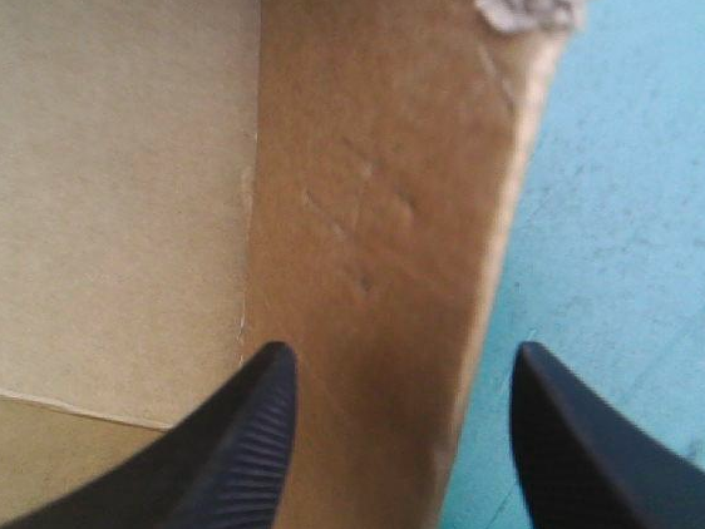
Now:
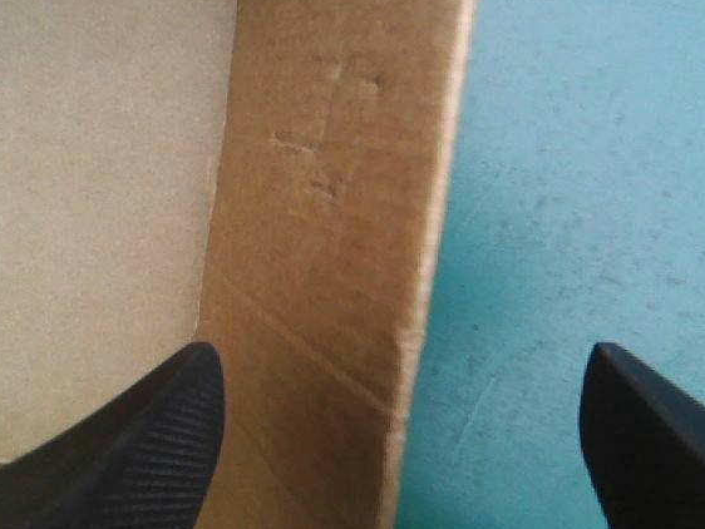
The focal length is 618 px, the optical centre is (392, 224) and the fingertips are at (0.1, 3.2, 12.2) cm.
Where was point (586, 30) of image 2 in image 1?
[626, 11]
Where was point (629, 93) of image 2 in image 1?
[662, 68]
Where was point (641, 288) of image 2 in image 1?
[670, 249]
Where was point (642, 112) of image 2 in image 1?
[675, 86]
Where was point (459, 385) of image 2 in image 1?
[501, 338]
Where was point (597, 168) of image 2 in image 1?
[632, 139]
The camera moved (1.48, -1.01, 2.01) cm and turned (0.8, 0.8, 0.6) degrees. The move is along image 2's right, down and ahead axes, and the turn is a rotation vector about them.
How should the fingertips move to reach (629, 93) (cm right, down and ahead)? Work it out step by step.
In image 1: (662, 68)
Lens distortion: small
Without the rotation = (662, 68) rotated by (-0.8, -0.8, -0.6) degrees = (649, 75)
Parallax in x = 649 - 629 = 20 px
Pixels from centre = 649 - 392 = 257 px
Depth = (focal length · move right - pixels from centre · move ahead) / parallax = (618 · 1.48 - 257 · 2.01) / 20 = (914.64 - 516.57) / 20 = 398.07 / 20 = 19.9 cm
Right of the camera = (x - centre x) · depth / focal length = (629 - 392) · 19.9 / 618 = 7.6 cm
Down from the camera = (y - centre y) · depth / focal length = (93 - 224) · 19.9 / 618 = -4.2 cm
From the fingertips = (right, down, depth) - fingertips = (7.6, -4.2, 19.9) - (0.1, 3.2, 12.2) = (7.5, -7.4, 7.7) cm
If I closed now, would that point be between the fingertips? no
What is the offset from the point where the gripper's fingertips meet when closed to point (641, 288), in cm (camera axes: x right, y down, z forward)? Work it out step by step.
In image 1: (670, 249)
Lens distortion: small
Without the rotation = (670, 249) rotated by (-0.8, -0.8, -0.6) degrees = (660, 255)
Parallax in y = 255 - 288 = -33 px
Pixels from centre = 255 - 224 = 31 px
Depth = (focal length · move down - pixels from centre · move ahead) / parallax = (618 · (-1.01) - 31 · 2.01) / (-33) = (-624.18 - 62.31) / (-33) = -686.49 / (-33) = 20.8 cm
Right of the camera = (x - centre x) · depth / focal length = (641 - 392) · 20.8 / 618 = 8.4 cm
Down from the camera = (y - centre y) · depth / focal length = (288 - 224) · 20.8 / 618 = 2.2 cm
From the fingertips = (right, down, depth) - fingertips = (8.4, 2.2, 20.8) - (0.1, 3.2, 12.2) = (8.3, -1.0, 8.6) cm
If I closed now, would that point be between the fingertips? no
